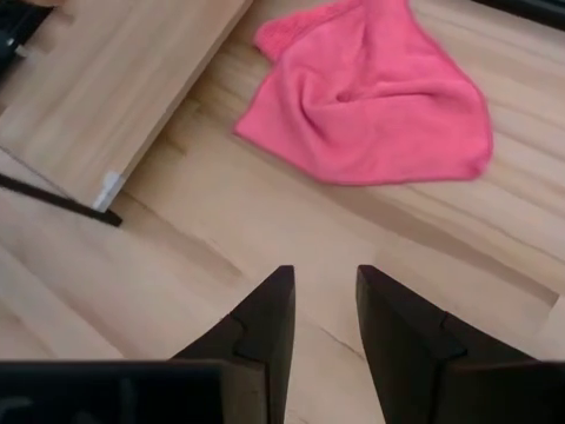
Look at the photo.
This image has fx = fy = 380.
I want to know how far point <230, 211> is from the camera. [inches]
I'd estimate 16.4 inches.
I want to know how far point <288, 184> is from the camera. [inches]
I'd estimate 16.2 inches.
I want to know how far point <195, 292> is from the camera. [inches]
I'd estimate 15.8 inches.
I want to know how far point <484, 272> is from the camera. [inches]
I'd estimate 13.5 inches.
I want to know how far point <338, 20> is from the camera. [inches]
I'd estimate 16.9 inches.
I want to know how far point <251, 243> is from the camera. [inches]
I'd estimate 15.8 inches.
